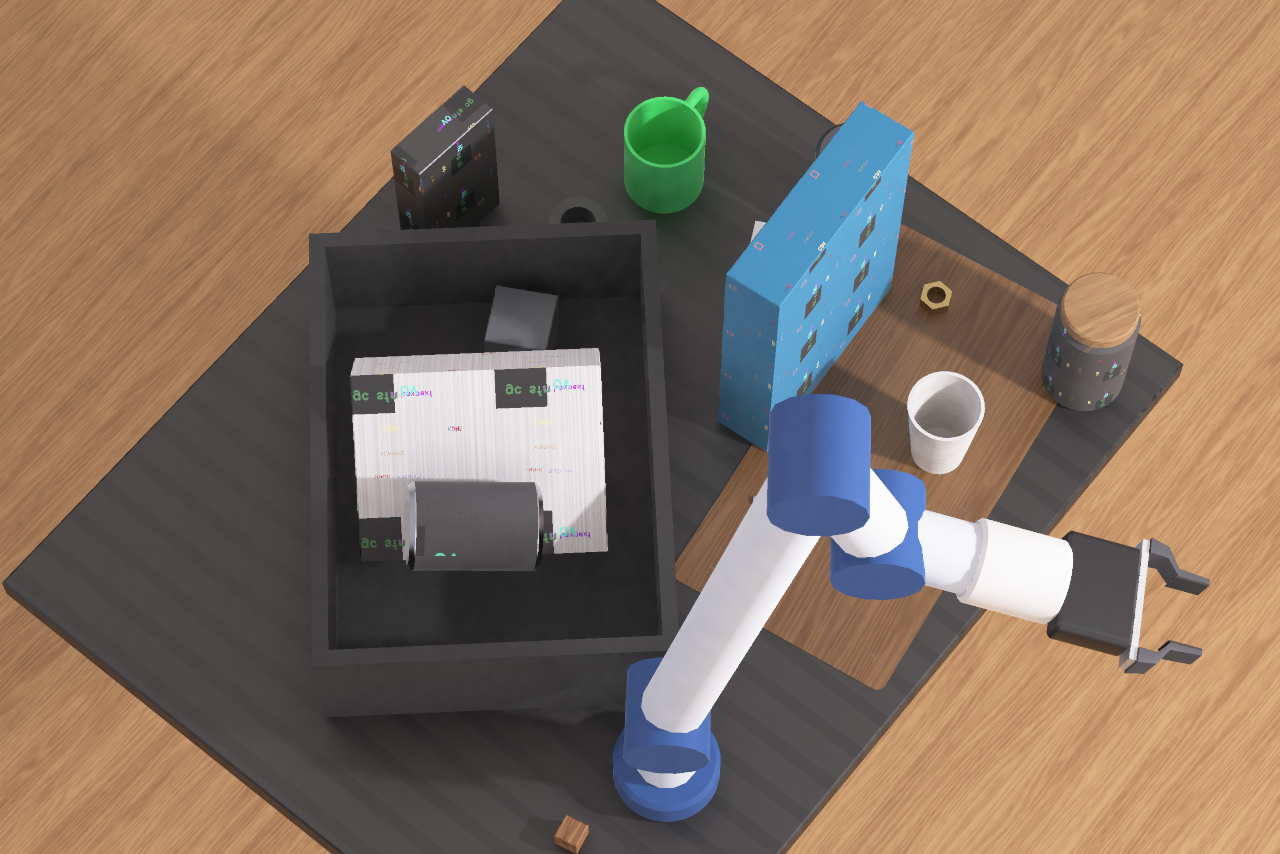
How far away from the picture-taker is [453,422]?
283.7 cm

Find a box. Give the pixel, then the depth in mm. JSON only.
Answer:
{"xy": [481, 438], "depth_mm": 2841}

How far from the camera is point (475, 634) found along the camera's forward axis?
9.496 feet

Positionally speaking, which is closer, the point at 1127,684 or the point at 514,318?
the point at 514,318

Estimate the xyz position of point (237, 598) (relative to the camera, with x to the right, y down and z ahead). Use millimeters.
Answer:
(-346, 147, 2911)

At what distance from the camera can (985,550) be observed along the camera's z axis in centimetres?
243.9

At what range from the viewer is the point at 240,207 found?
4.031 metres

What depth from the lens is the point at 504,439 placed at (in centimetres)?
284.2

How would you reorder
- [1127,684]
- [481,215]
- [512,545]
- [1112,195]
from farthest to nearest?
[1112,195], [1127,684], [481,215], [512,545]

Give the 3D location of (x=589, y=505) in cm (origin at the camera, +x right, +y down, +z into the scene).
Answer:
(-4.3, 6.6, 285.7)

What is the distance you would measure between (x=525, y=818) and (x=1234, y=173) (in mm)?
1598

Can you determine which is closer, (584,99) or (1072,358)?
(1072,358)

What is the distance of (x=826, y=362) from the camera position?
297.8 centimetres

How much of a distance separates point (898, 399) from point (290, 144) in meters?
1.295

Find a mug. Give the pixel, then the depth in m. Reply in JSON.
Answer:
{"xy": [666, 152], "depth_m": 3.095}

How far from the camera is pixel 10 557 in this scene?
3838mm

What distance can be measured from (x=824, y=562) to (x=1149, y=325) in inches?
45.45

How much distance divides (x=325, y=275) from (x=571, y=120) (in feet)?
1.063

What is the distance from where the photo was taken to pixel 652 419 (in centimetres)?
285.2
